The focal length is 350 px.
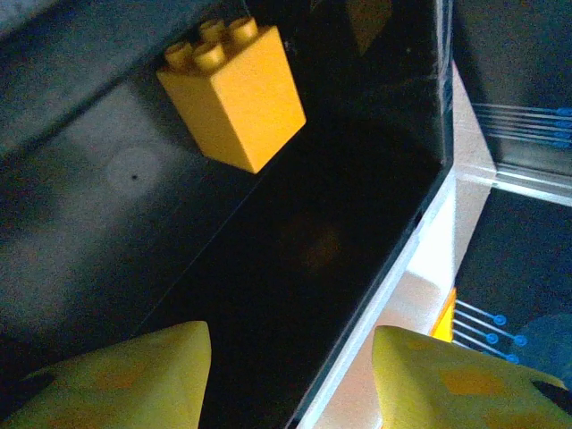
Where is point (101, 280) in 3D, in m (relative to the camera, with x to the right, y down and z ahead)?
(-0.068, 0.024, 0.128)

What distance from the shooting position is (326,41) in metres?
0.127

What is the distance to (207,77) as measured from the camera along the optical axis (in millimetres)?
103

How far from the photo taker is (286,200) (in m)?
0.162

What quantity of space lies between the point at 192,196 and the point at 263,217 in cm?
3.3

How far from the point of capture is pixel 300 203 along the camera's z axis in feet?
0.518

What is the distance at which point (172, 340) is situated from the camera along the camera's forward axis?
7.7 centimetres

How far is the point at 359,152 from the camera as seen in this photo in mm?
160

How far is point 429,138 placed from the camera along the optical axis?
137mm

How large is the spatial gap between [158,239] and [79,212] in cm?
3.2

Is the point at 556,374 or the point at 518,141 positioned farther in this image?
the point at 556,374

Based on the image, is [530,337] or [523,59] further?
[530,337]

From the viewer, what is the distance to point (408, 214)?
136 millimetres

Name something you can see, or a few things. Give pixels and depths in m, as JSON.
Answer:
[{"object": "orange brick", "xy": [232, 94], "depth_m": 0.109}, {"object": "black bin", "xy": [295, 241], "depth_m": 0.148}]

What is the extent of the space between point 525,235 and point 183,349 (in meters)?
0.720

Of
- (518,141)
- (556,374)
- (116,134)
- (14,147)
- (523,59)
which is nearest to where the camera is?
(14,147)

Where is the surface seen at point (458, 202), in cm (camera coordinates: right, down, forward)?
(24.8, -1.7, 49.6)

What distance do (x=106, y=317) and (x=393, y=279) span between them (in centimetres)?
11.4
